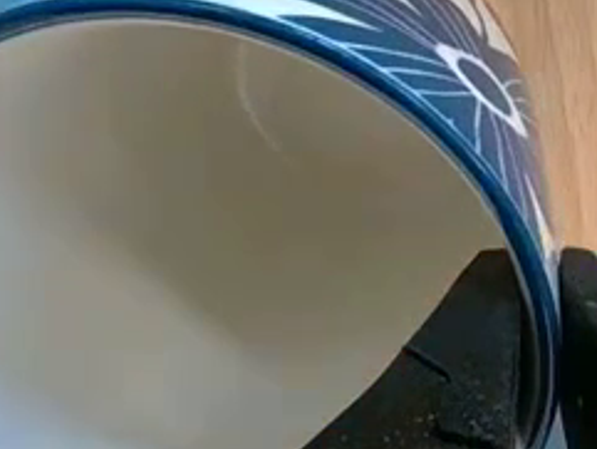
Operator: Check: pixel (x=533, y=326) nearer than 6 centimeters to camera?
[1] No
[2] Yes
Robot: 1
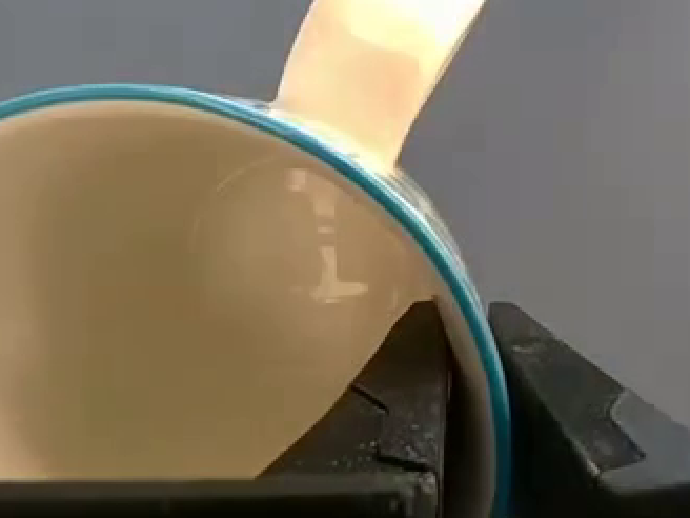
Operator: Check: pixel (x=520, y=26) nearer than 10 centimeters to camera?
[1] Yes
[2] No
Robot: 2
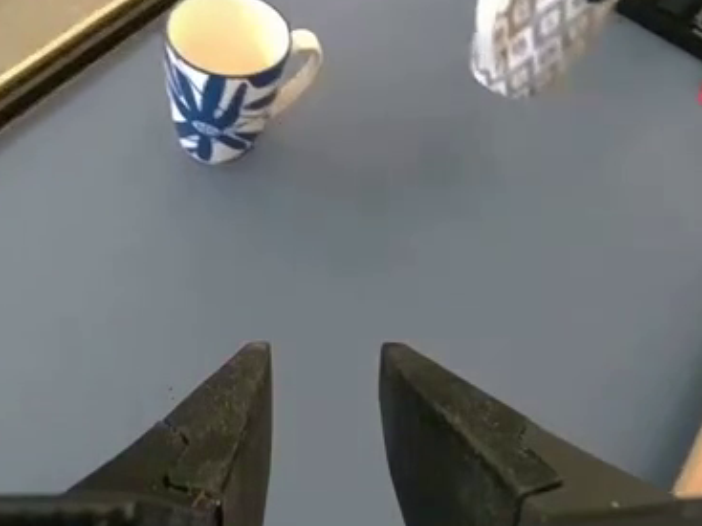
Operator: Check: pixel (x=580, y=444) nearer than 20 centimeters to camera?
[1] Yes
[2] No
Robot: 2
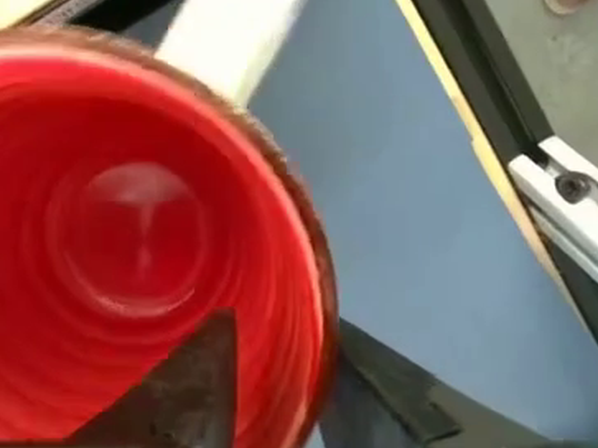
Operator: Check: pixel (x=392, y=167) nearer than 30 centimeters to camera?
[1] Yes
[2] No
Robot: 1
